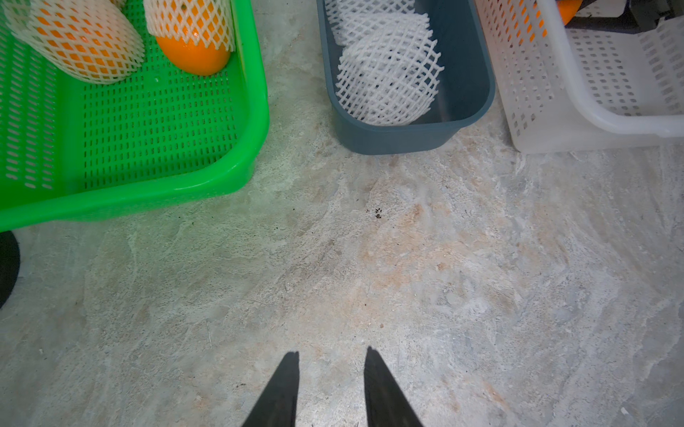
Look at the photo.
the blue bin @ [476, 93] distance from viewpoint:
24 centimeters
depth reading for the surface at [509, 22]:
26 centimeters
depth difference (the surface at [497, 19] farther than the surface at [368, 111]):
4 centimeters
